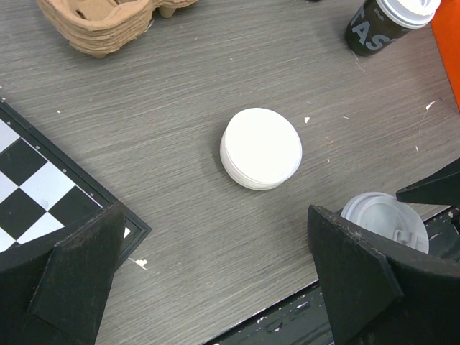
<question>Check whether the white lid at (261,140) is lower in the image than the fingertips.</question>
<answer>no</answer>
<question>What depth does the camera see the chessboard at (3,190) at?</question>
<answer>28.9 cm</answer>
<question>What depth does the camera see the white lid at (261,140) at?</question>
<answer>34.9 cm</answer>
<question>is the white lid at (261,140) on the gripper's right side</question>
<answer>yes</answer>
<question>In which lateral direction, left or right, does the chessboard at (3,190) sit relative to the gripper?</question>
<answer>left</answer>
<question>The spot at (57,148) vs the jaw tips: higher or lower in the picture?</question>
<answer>higher</answer>
